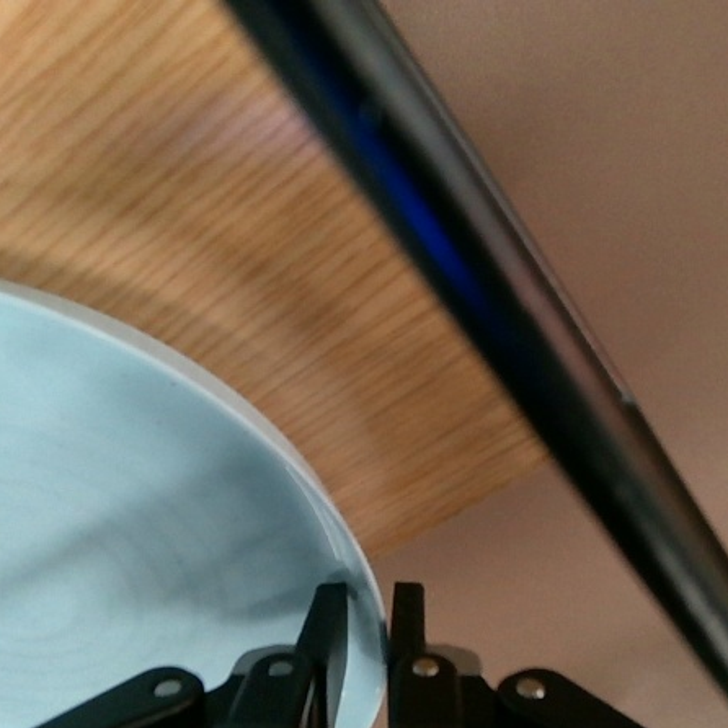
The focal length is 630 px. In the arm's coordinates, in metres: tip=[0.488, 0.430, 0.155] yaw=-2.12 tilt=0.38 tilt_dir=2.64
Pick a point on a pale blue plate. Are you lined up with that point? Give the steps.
Pale blue plate: at (88, 539)
Going straight down, the gripper lands at: (375, 624)
Gap right in the picture ≈ -0.069 m
Gap up in the picture ≈ 0.028 m
Picture right, in the arm's axes = (cos(yaw), sin(yaw)) = (cos(-2.12), sin(-2.12)) = (-0.522, -0.853)
Picture up, in the arm's axes = (-sin(yaw), cos(yaw)) = (0.853, -0.522)
Move = gap right × picture right + gap up × picture up = -0.069 × (-0.522, -0.853) + 0.028 × (0.853, -0.522) = (0.060, 0.044) m
Goal = tip + move = (0.488, 0.430) + (0.060, 0.044) = (0.548, 0.474) m
Length of the move = √(0.060² + 0.044²) = 0.074 m
Lined up (within 0.02 m)? 0.074 ≥ 0.02, so no
